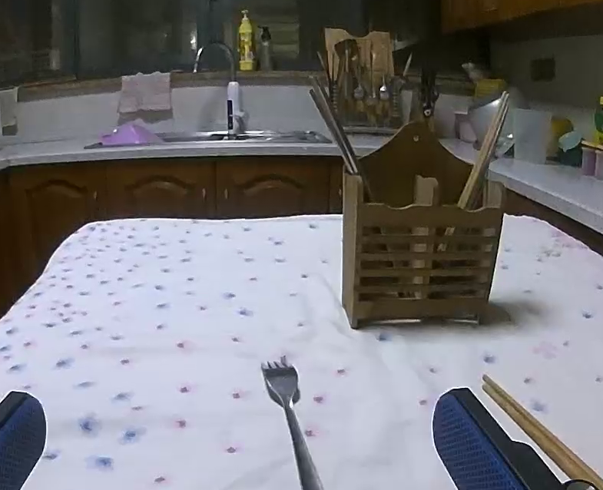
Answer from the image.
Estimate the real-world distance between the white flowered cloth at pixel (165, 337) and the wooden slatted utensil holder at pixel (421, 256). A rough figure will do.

237 mm

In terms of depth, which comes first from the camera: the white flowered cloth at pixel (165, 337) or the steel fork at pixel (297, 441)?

The steel fork

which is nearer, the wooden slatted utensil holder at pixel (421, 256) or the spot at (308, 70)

The wooden slatted utensil holder at pixel (421, 256)

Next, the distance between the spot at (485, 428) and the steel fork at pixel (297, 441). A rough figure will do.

210 mm

